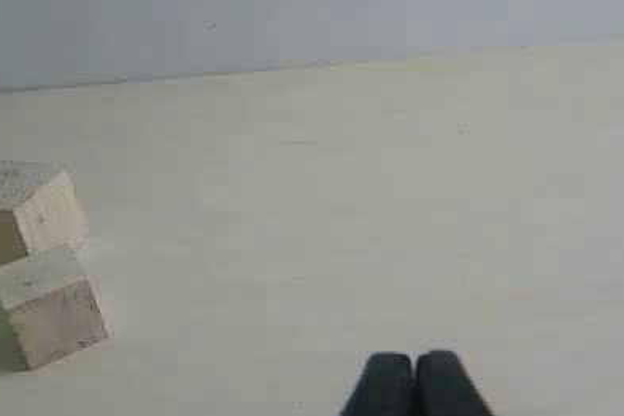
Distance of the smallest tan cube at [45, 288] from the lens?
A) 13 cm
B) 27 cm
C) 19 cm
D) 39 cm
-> D
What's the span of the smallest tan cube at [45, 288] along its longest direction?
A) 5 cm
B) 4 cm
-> A
